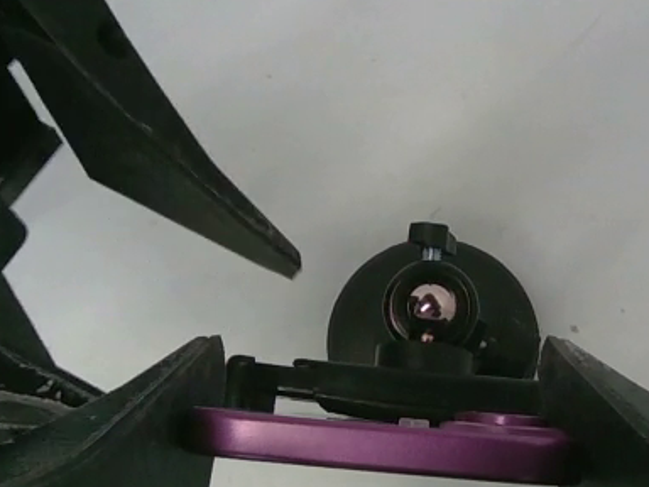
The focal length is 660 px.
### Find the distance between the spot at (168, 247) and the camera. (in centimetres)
42.6

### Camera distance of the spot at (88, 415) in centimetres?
10.0

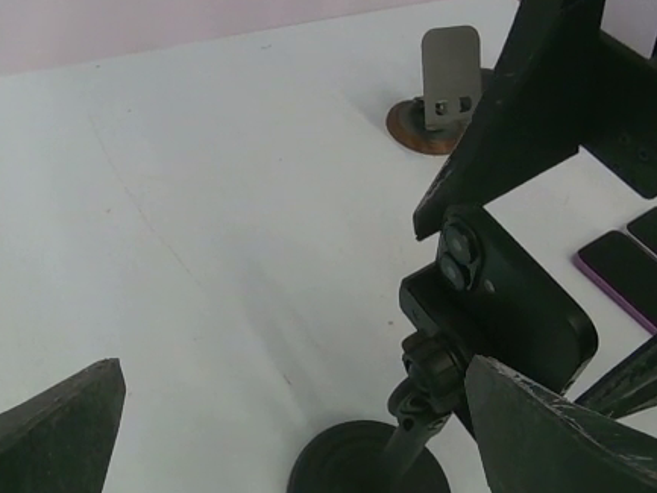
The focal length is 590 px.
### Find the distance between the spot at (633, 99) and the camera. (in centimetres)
21.8

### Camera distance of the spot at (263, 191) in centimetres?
58.5

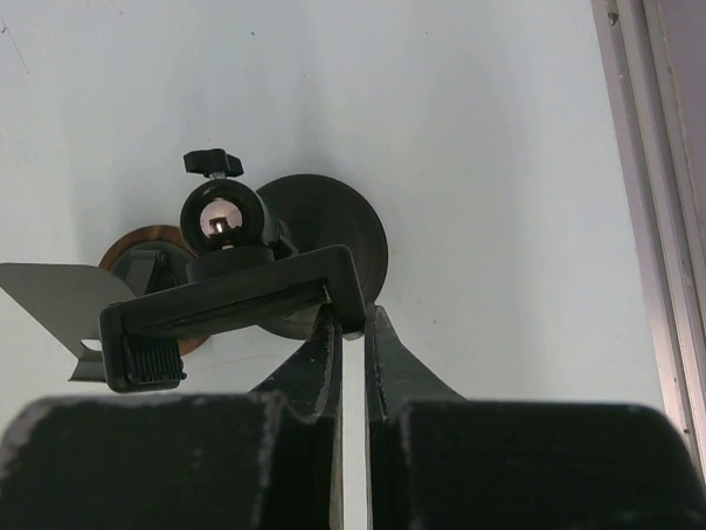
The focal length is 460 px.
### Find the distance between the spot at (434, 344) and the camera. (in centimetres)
31.5

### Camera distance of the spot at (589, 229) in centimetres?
31.6

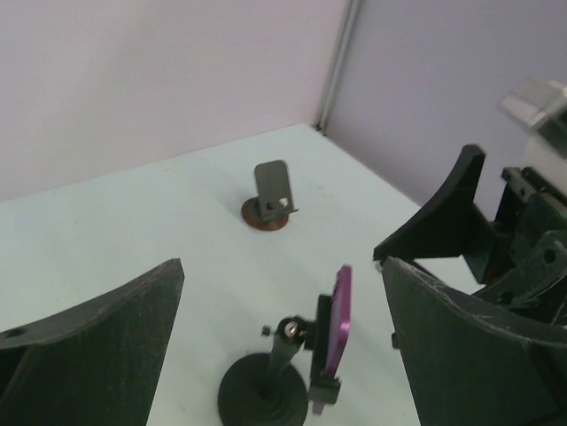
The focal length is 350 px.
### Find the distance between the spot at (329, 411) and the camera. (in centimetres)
43.6

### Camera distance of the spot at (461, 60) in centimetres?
69.5

